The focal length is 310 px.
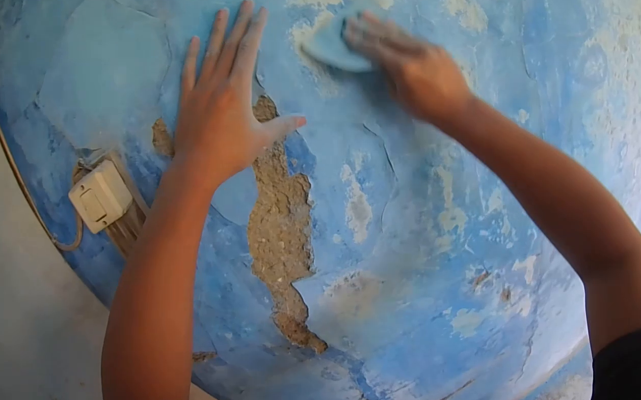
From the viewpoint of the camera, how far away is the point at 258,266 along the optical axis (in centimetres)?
41.5

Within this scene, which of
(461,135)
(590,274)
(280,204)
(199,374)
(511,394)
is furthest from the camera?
(511,394)

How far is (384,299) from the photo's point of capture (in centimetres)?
49.7

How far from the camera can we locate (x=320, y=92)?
340 millimetres

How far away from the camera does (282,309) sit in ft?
1.494

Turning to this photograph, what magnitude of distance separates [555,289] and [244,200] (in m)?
0.799

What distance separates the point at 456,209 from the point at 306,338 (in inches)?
12.77

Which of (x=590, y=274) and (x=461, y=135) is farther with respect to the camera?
(x=461, y=135)

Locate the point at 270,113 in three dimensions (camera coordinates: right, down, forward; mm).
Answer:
(-57, -96, 339)

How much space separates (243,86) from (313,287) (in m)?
0.296

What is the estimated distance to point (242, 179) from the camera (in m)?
0.363

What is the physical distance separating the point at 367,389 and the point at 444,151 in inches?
21.37

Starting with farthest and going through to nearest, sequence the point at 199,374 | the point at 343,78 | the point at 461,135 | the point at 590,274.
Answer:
the point at 199,374 → the point at 343,78 → the point at 461,135 → the point at 590,274

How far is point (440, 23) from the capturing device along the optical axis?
12.77 inches

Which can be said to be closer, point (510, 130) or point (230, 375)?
point (510, 130)

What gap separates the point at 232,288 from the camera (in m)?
0.422

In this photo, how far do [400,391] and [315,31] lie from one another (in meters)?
0.772

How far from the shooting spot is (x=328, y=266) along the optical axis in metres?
0.440

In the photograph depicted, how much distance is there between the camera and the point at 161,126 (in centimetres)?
31.5

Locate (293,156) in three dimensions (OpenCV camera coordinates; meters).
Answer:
(-0.032, -0.051, 0.365)

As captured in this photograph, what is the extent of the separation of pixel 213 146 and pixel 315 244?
206 mm

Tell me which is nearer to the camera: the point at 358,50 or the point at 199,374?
the point at 358,50

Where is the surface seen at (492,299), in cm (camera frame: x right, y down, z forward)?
(36.6, 22.1, 57.9)
